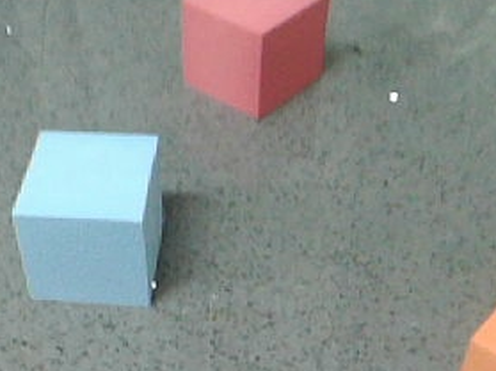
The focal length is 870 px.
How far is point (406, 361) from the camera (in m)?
0.388
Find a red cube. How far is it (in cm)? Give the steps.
Pixel: (253, 25)
Opposite edges: (184, 34), (324, 46)
Size in the image = √((324 − 184)² + (46 − 34)²) = 141 px
True size ≈ 8.4 cm
Distance = focal length × true size ÷ size in the image = 870 × 8.4 ÷ 141 = 51.8 cm
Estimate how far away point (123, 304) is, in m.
0.423
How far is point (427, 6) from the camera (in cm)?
59.0
